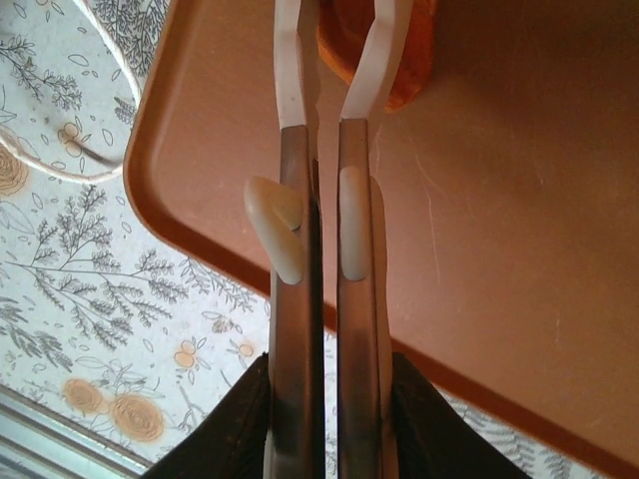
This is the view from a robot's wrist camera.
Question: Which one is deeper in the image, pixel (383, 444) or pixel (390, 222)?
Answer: Pixel (390, 222)

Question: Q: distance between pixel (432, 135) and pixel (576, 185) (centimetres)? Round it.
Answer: 7 centimeters

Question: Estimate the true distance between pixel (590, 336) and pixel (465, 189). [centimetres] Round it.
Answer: 10 centimeters

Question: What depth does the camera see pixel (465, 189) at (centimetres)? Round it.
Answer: 18 centimeters

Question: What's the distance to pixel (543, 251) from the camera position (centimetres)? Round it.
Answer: 18 centimeters

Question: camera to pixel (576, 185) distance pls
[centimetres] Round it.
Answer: 17 centimeters

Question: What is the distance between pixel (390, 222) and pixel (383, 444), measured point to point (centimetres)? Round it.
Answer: 13 centimeters

